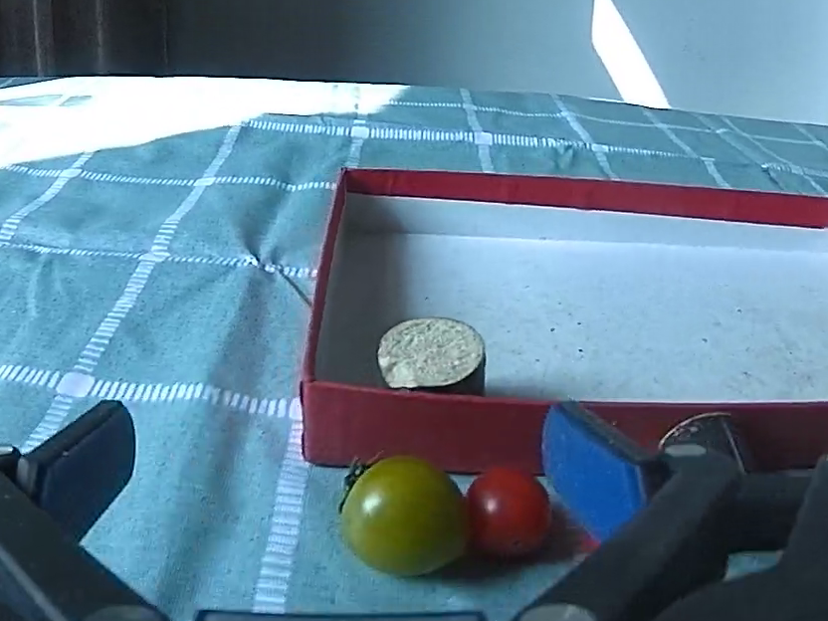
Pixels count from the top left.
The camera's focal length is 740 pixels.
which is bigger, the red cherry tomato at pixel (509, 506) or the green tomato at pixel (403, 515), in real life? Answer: green tomato
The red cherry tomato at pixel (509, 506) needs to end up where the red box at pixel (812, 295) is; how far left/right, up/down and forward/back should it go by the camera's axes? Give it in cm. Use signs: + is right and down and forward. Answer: 20.3, -4.2, 14.4
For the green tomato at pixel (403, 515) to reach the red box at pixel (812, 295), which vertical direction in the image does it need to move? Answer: up
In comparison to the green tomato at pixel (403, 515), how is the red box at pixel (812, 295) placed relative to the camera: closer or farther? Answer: farther
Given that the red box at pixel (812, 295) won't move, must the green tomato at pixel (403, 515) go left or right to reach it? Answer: right
